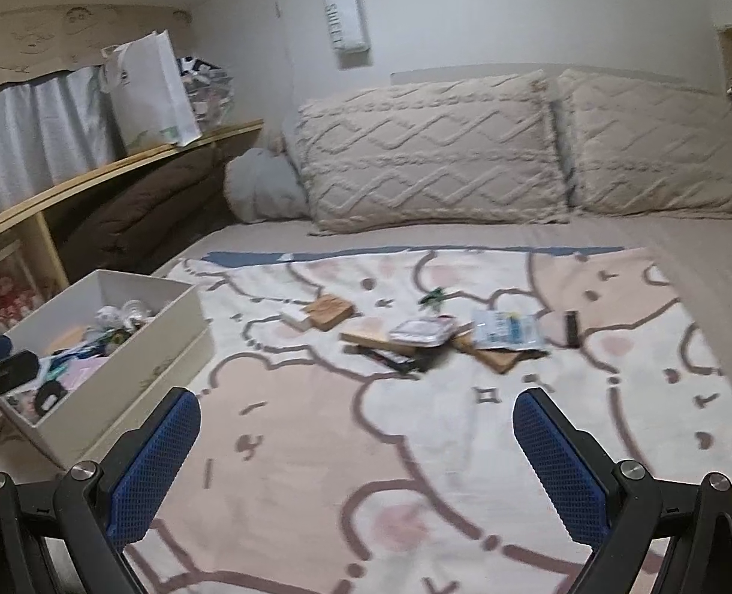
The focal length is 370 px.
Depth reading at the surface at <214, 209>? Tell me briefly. Its depth is about 41.1 inches.
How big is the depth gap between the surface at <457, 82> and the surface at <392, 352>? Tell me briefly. Around 14.2 inches, I think.
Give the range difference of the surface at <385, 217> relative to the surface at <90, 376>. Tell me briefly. by 23.5 inches
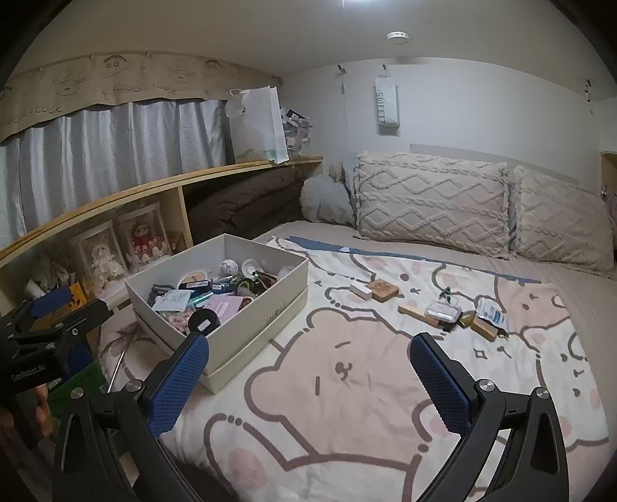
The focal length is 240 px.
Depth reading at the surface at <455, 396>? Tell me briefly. Its depth is about 2.5 inches.
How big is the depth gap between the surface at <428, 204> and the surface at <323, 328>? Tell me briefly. Around 14.1 inches, I think.
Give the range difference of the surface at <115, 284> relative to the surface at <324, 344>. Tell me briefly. by 5.3 inches
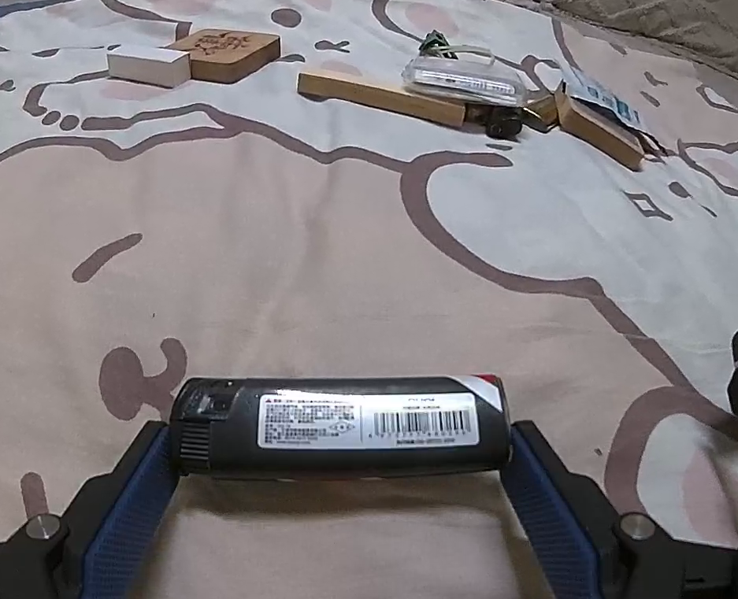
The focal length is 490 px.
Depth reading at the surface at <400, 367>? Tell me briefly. Its depth is about 5.6 inches.
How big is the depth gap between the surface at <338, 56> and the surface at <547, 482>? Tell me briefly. Around 9.3 inches, I think.
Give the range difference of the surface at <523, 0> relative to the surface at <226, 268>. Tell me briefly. by 20.0 inches
